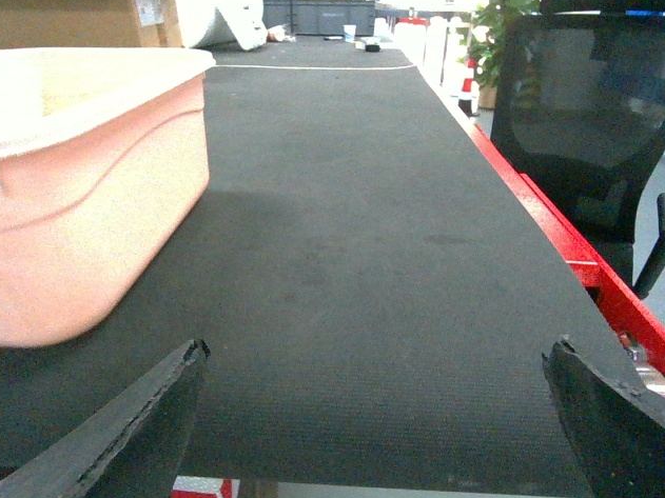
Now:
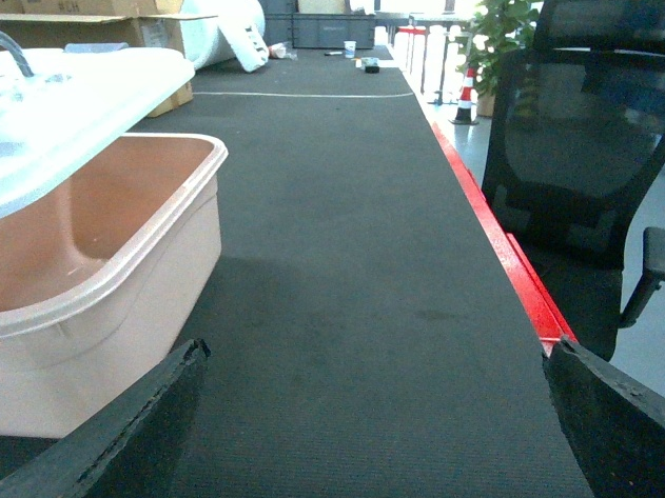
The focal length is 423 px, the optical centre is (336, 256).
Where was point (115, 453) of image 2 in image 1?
on the gripper
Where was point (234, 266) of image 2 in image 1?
[223, 199]
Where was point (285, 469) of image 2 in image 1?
[275, 382]
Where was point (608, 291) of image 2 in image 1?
[619, 262]
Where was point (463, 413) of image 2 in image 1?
[482, 328]
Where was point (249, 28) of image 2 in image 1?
[247, 7]
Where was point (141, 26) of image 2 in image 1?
out of view
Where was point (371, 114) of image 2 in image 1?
[372, 81]
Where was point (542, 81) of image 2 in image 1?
[549, 47]
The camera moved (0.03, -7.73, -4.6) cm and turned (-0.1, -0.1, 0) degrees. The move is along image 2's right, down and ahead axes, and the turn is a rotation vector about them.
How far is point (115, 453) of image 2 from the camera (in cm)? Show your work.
Match in image 1: it moves with the camera, so can't triangulate
Depth by eye ≈ 7.1 cm
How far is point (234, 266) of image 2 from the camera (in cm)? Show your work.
Match in image 1: (223, 199)
Lens distortion: small
Corrected for the turn = (223, 199) rotated by (0.1, 0.1, 0) degrees = (224, 198)
Disparity in y = 198 − 266 = -68 px
Pixels from centre = 198 − 256 = -58 px
Depth = (focal length × move down − pixels from centre × move ahead) / disparity = (423 × (-7.73) − (-58) × (-4.6)) / (-68) = (-3269.79 − 266.8) / (-68) = -3536.59 / (-68) = 52.0 cm
